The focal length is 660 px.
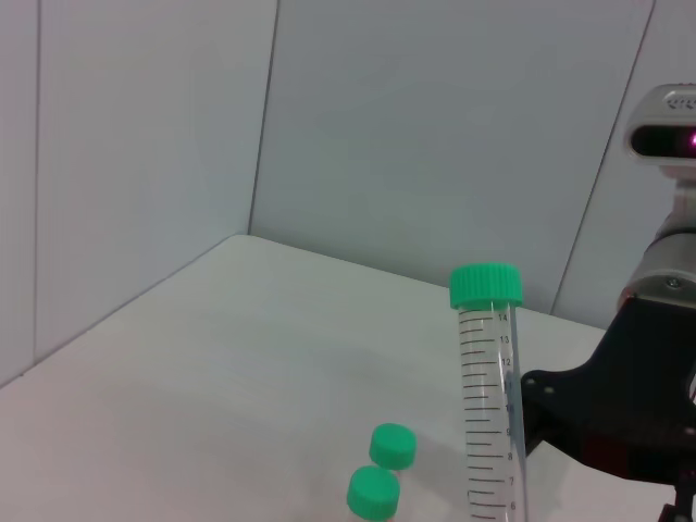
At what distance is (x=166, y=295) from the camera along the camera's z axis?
634 millimetres

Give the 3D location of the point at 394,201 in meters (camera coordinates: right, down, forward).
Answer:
(0.063, -0.074, 0.785)

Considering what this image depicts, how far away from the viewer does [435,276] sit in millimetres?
806

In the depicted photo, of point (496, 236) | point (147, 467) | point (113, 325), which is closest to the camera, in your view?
point (147, 467)

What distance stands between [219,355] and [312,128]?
0.333 meters

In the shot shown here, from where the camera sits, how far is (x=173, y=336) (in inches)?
22.26

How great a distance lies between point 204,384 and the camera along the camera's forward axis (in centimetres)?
50.8

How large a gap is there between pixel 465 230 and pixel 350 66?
0.229 m

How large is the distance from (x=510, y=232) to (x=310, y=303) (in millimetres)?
256

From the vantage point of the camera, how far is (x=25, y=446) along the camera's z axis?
0.408 metres

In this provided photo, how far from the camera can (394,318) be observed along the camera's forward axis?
0.688 meters

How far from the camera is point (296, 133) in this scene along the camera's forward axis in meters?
0.784

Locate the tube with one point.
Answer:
(489, 404)

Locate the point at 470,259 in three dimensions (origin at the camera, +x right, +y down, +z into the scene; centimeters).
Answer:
(15.4, -0.5, 78.8)

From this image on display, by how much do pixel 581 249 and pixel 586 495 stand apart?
0.345 meters

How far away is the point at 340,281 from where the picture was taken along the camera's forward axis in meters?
0.751

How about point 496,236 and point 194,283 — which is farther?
point 496,236

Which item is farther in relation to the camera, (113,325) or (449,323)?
(449,323)
